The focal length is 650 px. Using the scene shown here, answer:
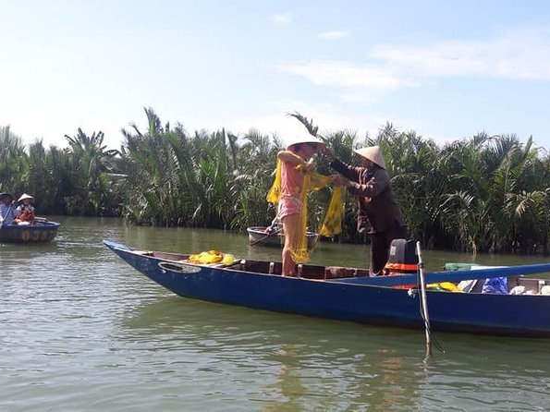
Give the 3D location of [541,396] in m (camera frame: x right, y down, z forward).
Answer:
(2.29, 1.65, 5.66)

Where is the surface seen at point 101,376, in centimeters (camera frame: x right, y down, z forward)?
(-153, 150, 570)

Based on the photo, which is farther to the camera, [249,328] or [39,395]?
[249,328]

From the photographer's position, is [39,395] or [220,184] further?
[220,184]

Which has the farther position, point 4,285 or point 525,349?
point 4,285

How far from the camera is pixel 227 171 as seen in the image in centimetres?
2563

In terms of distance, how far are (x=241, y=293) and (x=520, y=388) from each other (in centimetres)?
375

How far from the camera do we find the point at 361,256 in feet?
55.5

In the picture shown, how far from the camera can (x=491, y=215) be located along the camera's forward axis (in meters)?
18.8

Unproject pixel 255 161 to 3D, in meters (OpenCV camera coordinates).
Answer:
(-0.70, -1.61, 23.45)

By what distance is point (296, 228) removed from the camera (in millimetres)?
8357

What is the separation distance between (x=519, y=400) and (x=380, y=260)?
3146 millimetres

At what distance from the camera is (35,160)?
32388 millimetres

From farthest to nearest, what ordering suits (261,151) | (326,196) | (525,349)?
(261,151), (326,196), (525,349)

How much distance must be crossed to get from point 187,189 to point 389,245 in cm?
1848

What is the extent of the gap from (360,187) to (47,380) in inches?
166

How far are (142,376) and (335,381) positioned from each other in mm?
1706

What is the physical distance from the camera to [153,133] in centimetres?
2730

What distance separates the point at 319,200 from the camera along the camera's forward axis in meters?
19.3

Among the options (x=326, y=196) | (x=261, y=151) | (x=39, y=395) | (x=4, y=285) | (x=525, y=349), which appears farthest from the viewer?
(x=261, y=151)

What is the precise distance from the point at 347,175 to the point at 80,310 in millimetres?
3889

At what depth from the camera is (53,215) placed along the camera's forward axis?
32837mm

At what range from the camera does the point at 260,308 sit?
8.51 metres
